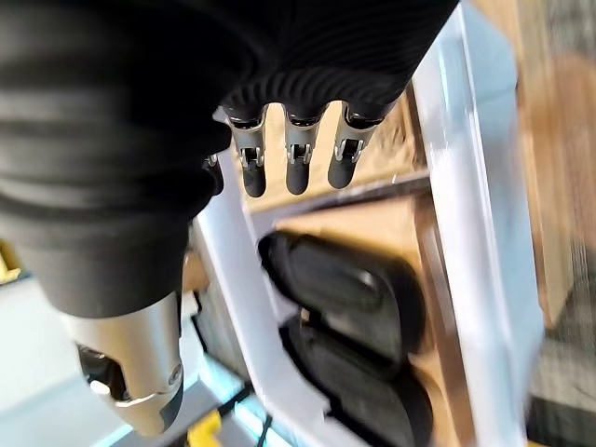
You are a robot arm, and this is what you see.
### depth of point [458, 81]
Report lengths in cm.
about 19.4 cm

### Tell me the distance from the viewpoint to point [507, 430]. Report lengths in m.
about 0.269 m

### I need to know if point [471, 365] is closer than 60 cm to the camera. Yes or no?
yes

